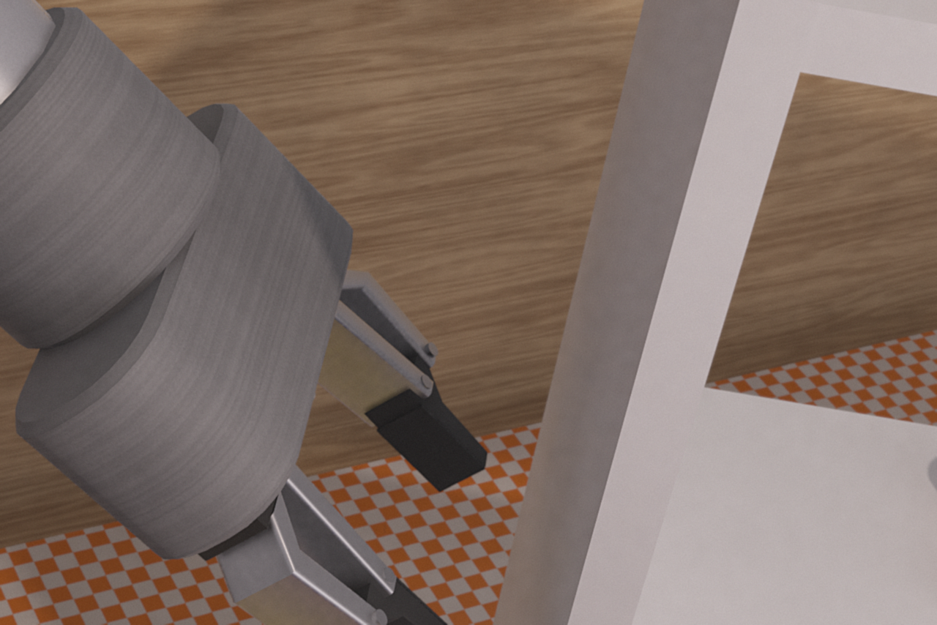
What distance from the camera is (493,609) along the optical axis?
33.76 inches

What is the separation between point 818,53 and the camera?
1.251ft

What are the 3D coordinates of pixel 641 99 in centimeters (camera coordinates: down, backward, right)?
(-5.6, -51.2, 4.5)

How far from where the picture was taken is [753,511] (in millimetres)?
585

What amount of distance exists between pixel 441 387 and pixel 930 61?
597 mm

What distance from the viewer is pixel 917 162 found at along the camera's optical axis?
1033 millimetres

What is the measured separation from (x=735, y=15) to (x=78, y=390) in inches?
7.13

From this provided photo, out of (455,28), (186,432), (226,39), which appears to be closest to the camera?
(186,432)

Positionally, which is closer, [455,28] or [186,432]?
[186,432]

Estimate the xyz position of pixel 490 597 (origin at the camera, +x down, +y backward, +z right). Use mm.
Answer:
(126, -863, 10)

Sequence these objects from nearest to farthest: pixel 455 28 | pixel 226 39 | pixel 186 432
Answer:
1. pixel 186 432
2. pixel 226 39
3. pixel 455 28

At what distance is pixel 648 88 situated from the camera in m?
0.501

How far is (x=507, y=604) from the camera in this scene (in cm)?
65.4

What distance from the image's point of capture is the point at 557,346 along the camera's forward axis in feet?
3.232

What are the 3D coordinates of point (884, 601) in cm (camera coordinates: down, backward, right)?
(8.3, -56.3, 12.0)

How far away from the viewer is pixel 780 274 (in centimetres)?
103.6

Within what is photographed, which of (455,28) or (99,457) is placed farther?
(455,28)

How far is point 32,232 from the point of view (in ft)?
1.518

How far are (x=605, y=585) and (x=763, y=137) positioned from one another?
130mm

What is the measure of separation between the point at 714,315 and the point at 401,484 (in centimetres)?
50.4

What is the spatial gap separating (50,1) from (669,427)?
0.374 meters

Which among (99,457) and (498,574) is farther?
(498,574)
